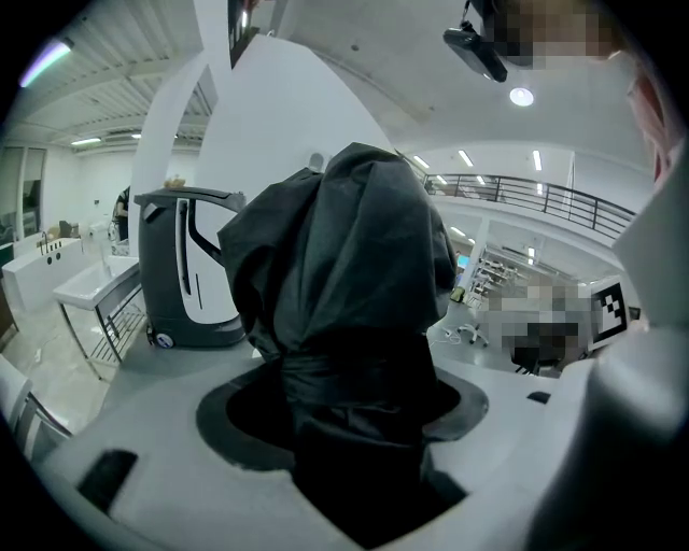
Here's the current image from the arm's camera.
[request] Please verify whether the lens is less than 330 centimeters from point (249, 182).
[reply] yes
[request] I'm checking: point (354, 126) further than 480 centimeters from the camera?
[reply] no
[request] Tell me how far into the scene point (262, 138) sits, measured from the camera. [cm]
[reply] 157.5 centimeters
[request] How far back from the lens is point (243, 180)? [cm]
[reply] 170.0 centimeters
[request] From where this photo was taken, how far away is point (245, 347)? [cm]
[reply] 106.5 centimeters
